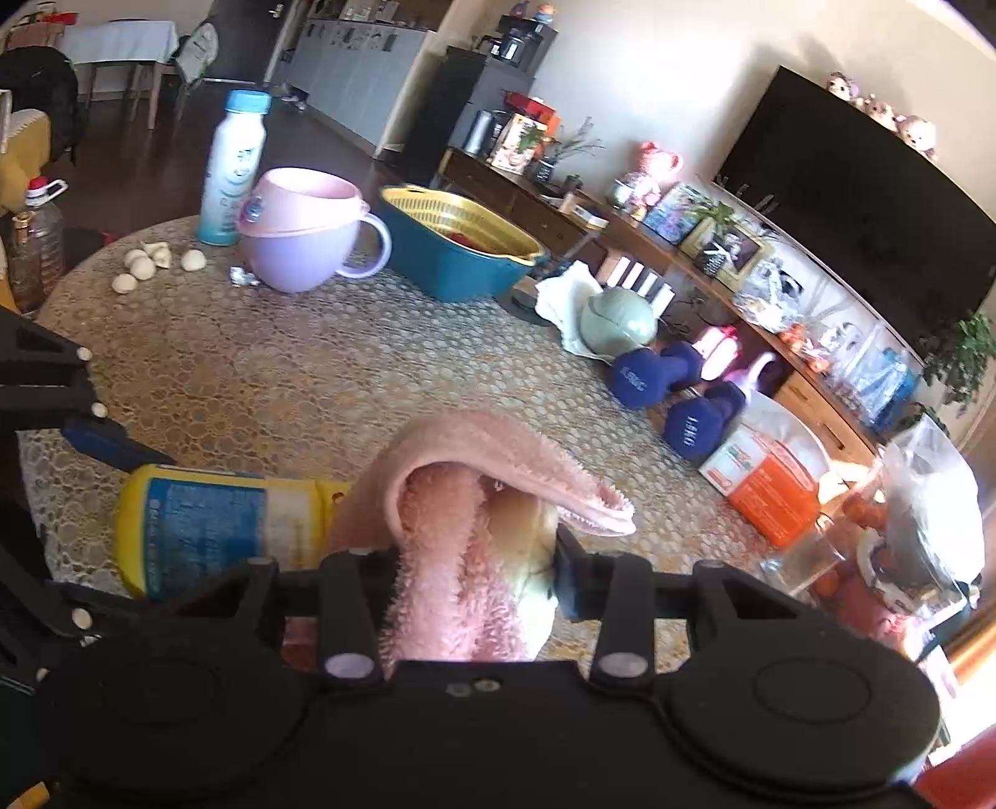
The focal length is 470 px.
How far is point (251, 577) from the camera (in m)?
0.076
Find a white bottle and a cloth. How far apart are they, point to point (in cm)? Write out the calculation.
White bottle: pixel (236, 147), depth ≈ 32.0 cm
Cloth: pixel (465, 490), depth ≈ 11.3 cm
Offset across the image ≈ 35.0 cm
Depth offset = 32.0 - 11.3 = 20.7 cm
Straight-line distance = √(offset across the image² + depth offset²) = √(35.0² + 20.7²) = 40.7 cm
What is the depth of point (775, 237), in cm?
149.7
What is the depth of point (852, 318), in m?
1.354
